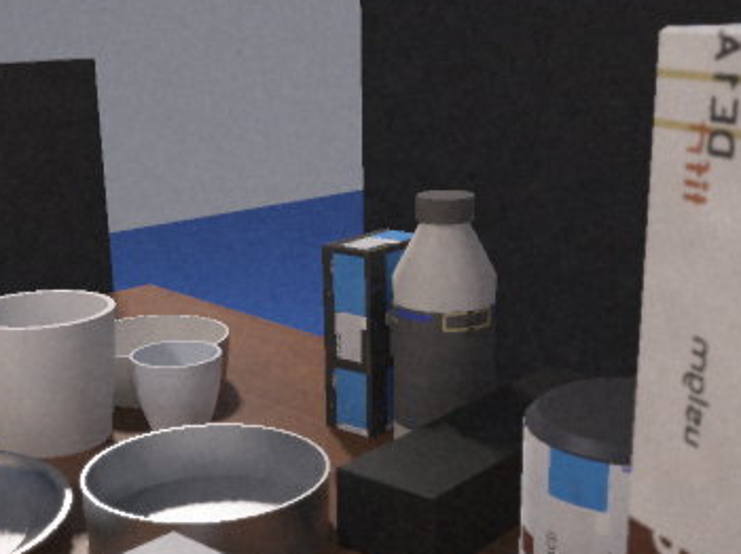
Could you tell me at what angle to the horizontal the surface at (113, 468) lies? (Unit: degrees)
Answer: 89°.
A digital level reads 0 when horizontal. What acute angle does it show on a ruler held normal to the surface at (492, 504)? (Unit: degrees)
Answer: 0°.
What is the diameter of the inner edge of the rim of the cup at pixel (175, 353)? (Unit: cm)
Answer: 5cm.
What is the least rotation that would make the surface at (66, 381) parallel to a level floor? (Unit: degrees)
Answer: 84°.
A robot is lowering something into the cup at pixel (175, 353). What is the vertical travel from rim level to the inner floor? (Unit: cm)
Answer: 4cm.
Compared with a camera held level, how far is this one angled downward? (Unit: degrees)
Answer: 14°.
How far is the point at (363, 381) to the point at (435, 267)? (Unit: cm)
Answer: 9cm.
